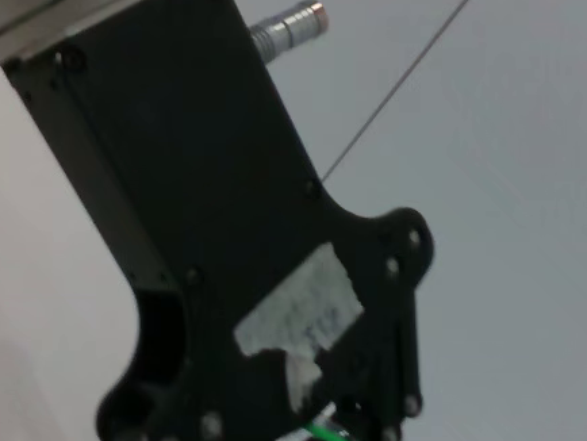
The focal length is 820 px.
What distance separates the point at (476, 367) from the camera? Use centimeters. 48.1 cm
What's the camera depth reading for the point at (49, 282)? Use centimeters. 38.9 cm
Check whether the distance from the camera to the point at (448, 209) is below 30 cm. nope
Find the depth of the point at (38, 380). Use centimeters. 34.9 cm
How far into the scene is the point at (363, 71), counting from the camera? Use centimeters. 55.0 cm
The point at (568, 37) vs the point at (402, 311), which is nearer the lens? the point at (402, 311)
